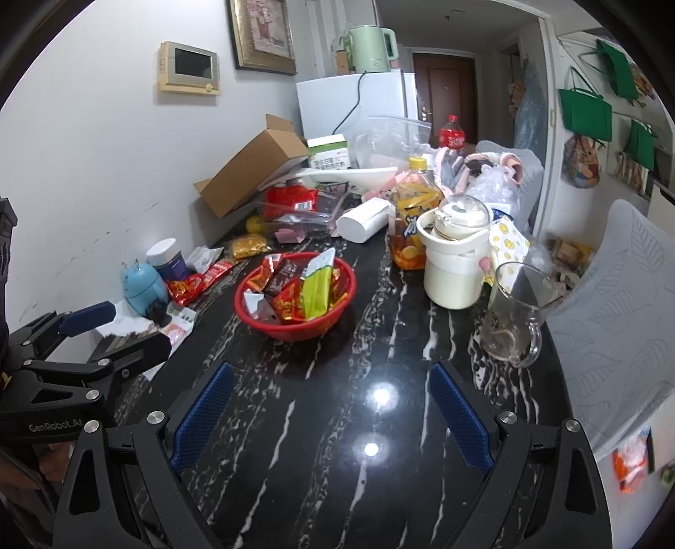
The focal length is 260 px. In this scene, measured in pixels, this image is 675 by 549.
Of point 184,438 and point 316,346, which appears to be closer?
point 184,438

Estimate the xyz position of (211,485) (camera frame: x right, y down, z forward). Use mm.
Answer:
(-133, 217, 204)

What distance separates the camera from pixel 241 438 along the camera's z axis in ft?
0.832

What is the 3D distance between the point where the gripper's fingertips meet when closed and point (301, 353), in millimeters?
229

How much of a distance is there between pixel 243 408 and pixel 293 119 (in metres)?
1.231

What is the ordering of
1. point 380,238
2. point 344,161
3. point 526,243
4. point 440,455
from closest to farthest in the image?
1. point 440,455
2. point 526,243
3. point 380,238
4. point 344,161

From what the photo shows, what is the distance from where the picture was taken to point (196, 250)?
56.1 centimetres

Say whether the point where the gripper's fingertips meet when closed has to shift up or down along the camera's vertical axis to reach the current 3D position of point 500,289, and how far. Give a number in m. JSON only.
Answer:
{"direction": "up", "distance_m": 0.036}

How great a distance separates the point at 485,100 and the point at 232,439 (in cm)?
394.0

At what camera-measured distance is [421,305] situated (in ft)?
1.286

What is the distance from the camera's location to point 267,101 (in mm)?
825

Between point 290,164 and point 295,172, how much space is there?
3.2cm

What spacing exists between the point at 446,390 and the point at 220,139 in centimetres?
82.3

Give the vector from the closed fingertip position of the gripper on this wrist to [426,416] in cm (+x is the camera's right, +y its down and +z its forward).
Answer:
(10.5, 10.6, 12.3)

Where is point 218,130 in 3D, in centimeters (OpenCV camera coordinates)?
(-33.9, -47.0, 61.8)

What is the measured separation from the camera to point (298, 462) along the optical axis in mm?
229

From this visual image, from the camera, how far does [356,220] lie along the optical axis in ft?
1.740

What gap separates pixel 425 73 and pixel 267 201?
368.5 cm

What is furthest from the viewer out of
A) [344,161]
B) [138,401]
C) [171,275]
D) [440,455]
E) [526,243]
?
[344,161]

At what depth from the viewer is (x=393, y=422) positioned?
25.4cm

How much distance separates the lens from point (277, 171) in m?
0.541

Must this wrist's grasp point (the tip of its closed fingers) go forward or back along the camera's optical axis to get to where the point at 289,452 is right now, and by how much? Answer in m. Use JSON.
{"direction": "forward", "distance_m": 0.109}

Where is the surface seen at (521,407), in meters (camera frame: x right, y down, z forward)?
(0.229, 0.143, 0.228)

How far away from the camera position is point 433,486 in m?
0.187

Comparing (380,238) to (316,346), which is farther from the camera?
(380,238)

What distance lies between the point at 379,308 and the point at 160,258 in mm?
439
